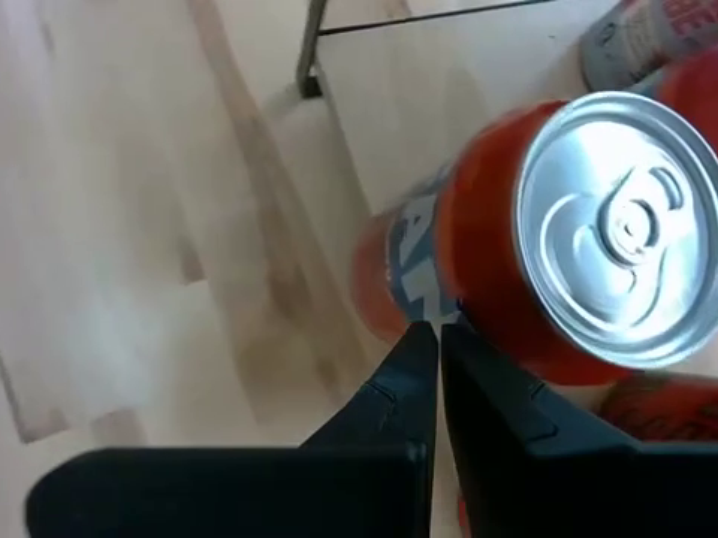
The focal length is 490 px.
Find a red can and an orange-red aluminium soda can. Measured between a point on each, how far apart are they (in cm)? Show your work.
Red can: pixel (663, 405), depth ≈ 19.1 cm
Orange-red aluminium soda can: pixel (570, 236), depth ≈ 9.2 cm
Gap across the image ≈ 9.4 cm
Depth gap = 19.1 - 9.2 = 9.9 cm
Total distance = sqrt(gap across the image^2 + depth gap^2) = sqrt(9.4^2 + 9.9^2) = 13.7 cm
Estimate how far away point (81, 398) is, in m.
0.205
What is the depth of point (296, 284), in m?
0.237
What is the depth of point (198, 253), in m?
0.225
